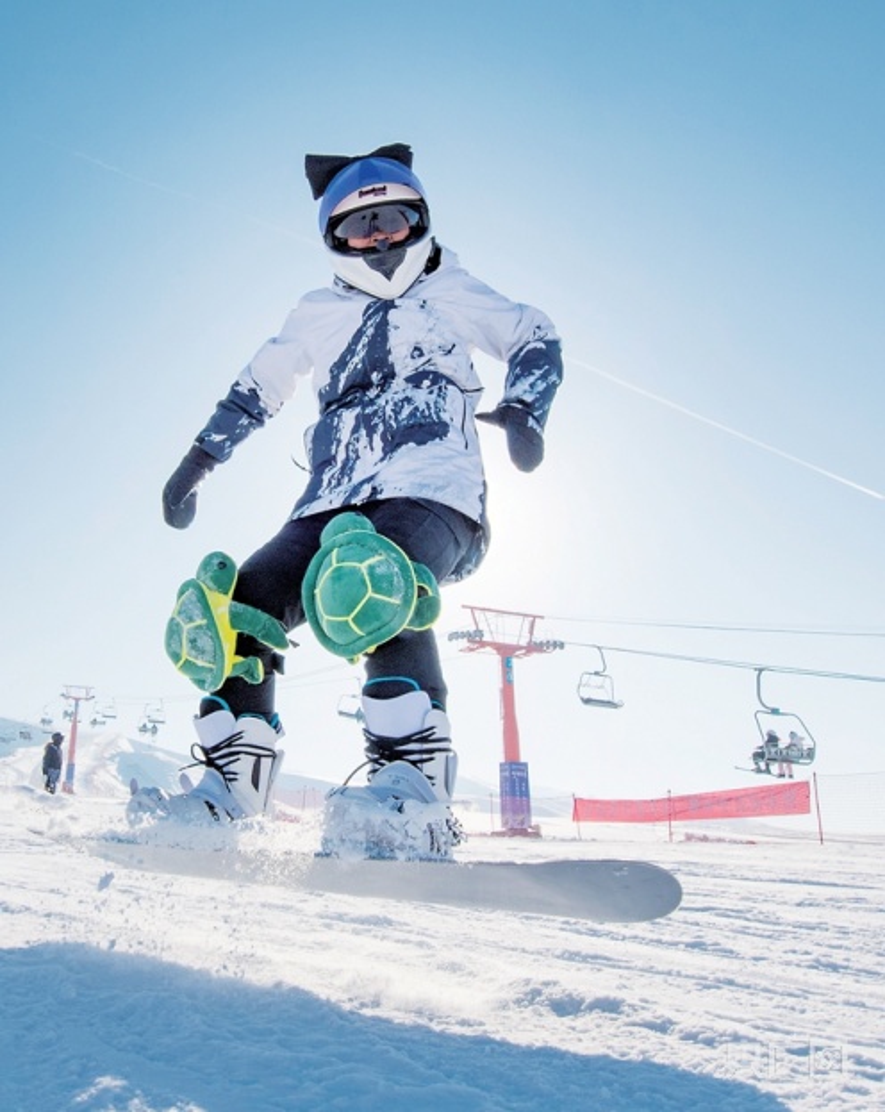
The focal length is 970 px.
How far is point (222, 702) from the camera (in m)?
2.466
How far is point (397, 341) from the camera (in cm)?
263.6
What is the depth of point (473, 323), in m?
2.727
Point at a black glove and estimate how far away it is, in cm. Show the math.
Location: (186, 488)
Edges: (170, 523), (202, 448)
Apparent size = sqrt((202 - 170)^2 + (523 - 448)^2) = 82 px
Physical size ≈ 24.9 cm
Depth = focal length * physical size / apparent size = 970 * 24.9 / 82 = 294.5 cm
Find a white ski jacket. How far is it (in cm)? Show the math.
Location: (393, 388)
Edges: (197, 441), (557, 345)
Apparent size = sqrt((557 - 197)^2 + (441 - 345)^2) = 373 px
Physical size ≈ 101.0 cm
Depth = focal length * physical size / apparent size = 970 * 101.0 / 373 = 262.7 cm
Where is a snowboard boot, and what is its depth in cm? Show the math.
Location: (398, 788)
Edges: (380, 857), (423, 691)
Apparent size = sqrt((423 - 380)^2 + (857 - 691)^2) = 171 px
Physical size ≈ 35.7 cm
Depth = focal length * physical size / apparent size = 970 * 35.7 / 171 = 202.5 cm
